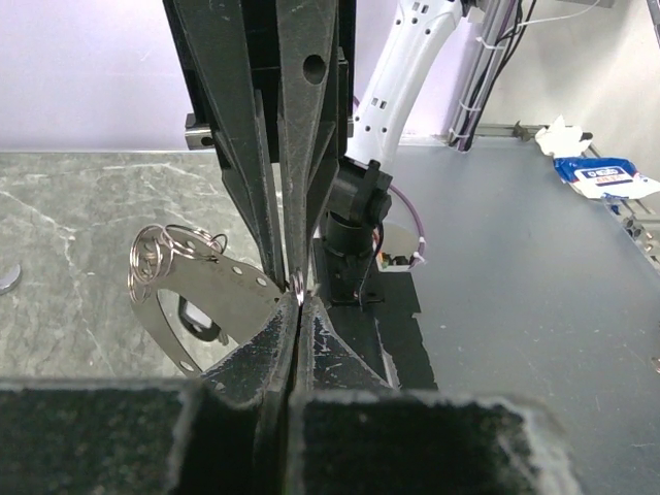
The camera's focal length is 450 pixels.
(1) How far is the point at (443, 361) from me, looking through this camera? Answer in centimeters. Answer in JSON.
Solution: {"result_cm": 50.9}
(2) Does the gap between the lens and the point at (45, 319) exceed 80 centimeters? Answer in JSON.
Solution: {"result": false}
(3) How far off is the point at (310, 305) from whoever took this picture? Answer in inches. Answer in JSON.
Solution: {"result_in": 5.1}
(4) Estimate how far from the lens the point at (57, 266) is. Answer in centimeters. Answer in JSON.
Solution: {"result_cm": 54.9}
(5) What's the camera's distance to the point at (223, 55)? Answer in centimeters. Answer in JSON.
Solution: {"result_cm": 14.5}
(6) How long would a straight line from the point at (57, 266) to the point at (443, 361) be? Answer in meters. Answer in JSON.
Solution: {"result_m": 0.486}
